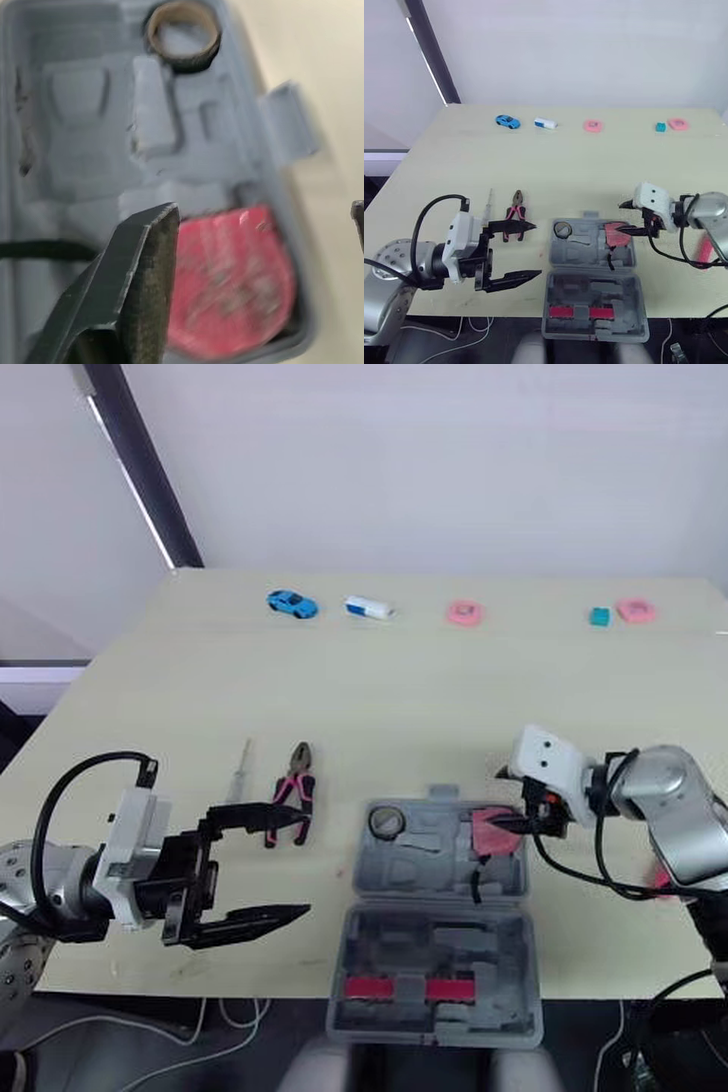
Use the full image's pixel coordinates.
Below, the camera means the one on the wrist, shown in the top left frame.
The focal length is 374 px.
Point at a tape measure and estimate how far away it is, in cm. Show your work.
Position in the image: (231, 283)
Opposite edges: (226, 356), (242, 208)
Apparent span = √((242 − 226)² + (356 − 208)²) = 149 px
Actual span ≈ 6.0 cm
Depth = focal length × actual span / apparent span = 374 × 6.0 / 149 = 15.1 cm
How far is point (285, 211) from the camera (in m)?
0.167
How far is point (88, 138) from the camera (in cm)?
17.3
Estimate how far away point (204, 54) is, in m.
0.191
